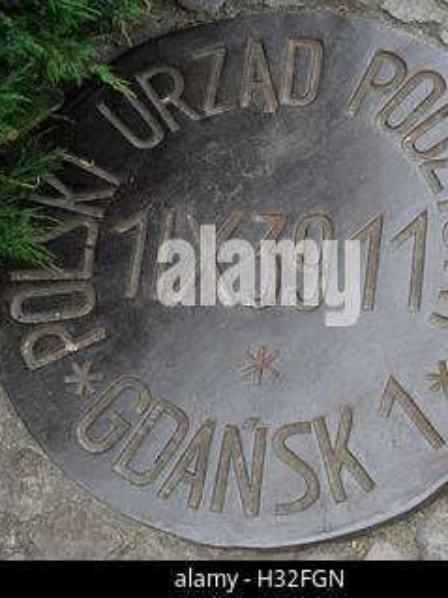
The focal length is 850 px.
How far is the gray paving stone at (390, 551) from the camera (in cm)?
242.2
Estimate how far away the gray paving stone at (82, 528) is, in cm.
252.5
